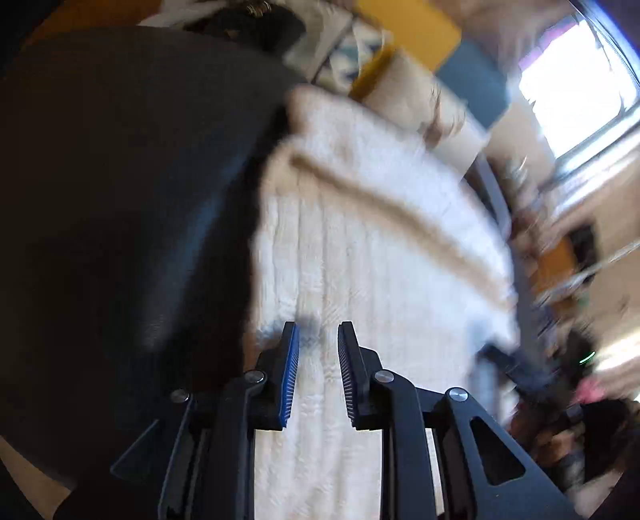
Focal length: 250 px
From where this photo was taken, how far away is the spot at pixel (407, 242), in m? Number only.
=> 0.208
From where this photo was taken, how far away is the spot at pixel (190, 207), in m? Number only.
=> 0.141
From where this photo was taken, how far away is the spot at pixel (169, 354), in m? Number only.
=> 0.106
From where this photo was taken, how far away is the spot at pixel (114, 346), in m? Number only.
=> 0.090
